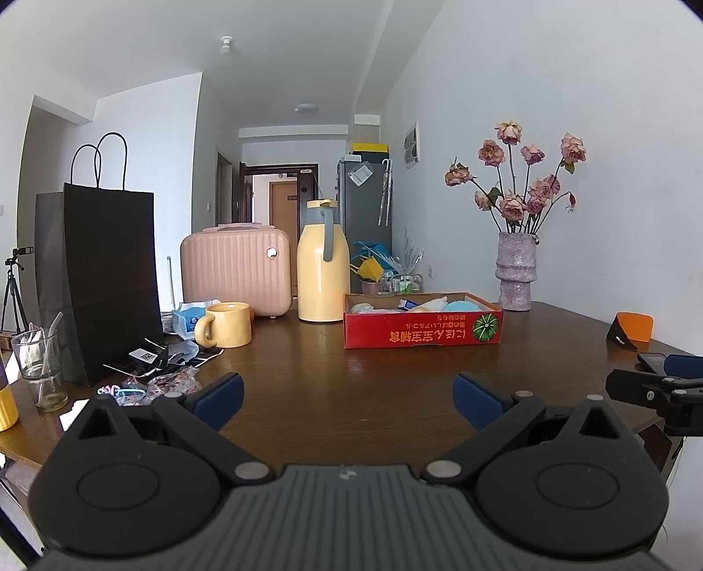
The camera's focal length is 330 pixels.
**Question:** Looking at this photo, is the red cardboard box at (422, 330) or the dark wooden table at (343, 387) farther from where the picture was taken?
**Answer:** The red cardboard box is further.

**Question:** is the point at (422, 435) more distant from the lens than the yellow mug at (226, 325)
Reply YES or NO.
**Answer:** NO.

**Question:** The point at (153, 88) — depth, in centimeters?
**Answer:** The point at (153, 88) sits about 246cm away.

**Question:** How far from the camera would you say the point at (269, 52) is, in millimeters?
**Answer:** That's 2347mm.

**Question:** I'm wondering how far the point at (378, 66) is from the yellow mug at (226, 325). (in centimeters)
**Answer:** I'd say 297cm.

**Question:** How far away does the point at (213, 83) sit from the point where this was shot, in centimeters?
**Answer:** I'd say 279cm.

